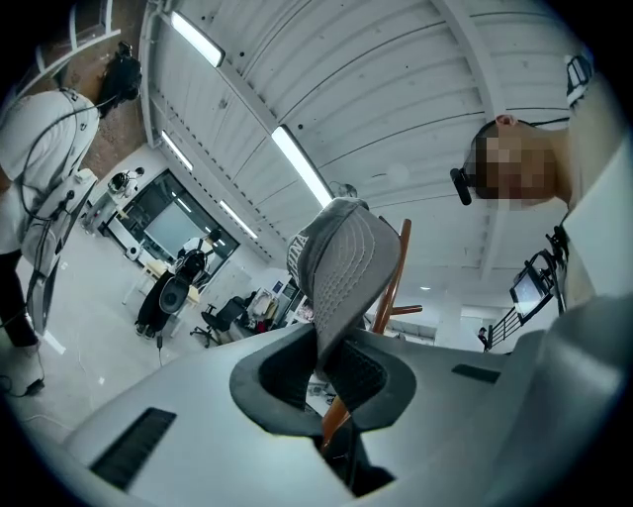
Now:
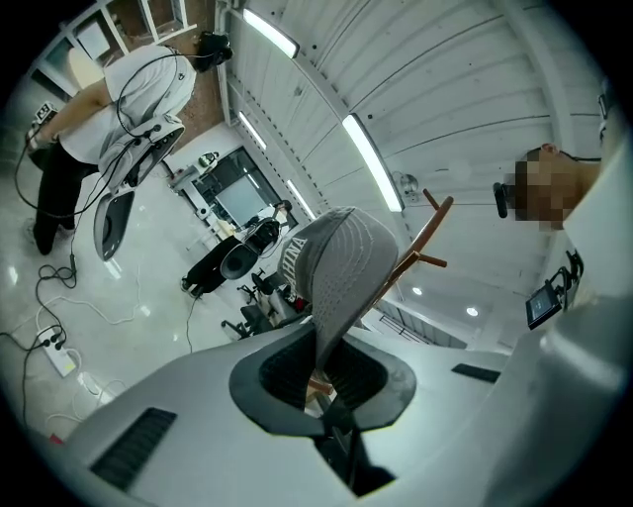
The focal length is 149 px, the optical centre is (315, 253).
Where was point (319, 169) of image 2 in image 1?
[252, 186]
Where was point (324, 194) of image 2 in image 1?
[262, 211]
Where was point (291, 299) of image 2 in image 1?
[251, 325]
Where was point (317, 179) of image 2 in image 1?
[252, 196]
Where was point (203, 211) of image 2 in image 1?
[133, 250]
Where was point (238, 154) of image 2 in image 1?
[165, 178]
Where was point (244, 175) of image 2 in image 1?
[173, 201]
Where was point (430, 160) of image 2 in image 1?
[365, 166]
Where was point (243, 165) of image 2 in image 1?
[171, 189]
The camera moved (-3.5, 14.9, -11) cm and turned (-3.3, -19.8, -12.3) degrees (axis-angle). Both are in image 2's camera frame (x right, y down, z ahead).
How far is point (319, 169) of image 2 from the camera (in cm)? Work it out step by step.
Match in image 1: (252, 186)
Lens distortion: too large to triangulate
Depth: about 284.4 cm
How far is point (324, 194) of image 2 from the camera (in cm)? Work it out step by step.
Match in image 1: (262, 211)
Lens distortion: small
Without the rotation = (262, 211) rotated by (3.3, 19.8, 12.3) degrees = (325, 199)
Disparity in y = 199 - 194 = 5 px, too small to triangulate
Depth: about 342.0 cm
